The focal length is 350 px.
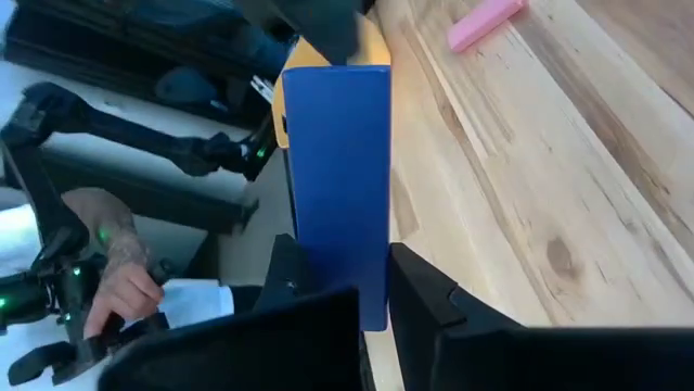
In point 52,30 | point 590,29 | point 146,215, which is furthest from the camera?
point 146,215

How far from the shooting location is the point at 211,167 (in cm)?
75.4

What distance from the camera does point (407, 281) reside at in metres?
0.081

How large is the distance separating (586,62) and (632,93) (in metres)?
0.045

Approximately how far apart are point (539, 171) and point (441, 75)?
0.164m

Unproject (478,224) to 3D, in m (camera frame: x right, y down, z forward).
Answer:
(0.115, 0.025, 0.324)

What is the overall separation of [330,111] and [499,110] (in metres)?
0.286

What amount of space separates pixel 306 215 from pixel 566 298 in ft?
0.795

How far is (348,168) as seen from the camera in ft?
0.288

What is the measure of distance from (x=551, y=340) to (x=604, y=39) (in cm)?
31.0

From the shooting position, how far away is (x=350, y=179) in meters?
0.089

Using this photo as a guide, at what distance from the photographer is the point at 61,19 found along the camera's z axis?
2.136 metres

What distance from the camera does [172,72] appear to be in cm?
203.9

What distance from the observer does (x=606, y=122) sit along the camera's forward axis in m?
0.251

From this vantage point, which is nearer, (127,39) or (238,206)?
(127,39)

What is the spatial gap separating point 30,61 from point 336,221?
320.1cm

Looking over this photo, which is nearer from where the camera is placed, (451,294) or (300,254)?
(451,294)

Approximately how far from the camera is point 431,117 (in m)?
0.395

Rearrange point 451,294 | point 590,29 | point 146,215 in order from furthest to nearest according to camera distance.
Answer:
1. point 146,215
2. point 590,29
3. point 451,294

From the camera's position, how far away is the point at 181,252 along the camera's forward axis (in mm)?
4045

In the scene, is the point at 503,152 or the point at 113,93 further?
the point at 113,93

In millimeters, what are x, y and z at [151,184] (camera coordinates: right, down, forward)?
(-1781, -113, 3069)

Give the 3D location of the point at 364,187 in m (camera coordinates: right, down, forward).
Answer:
(0.003, -0.002, 0.090)
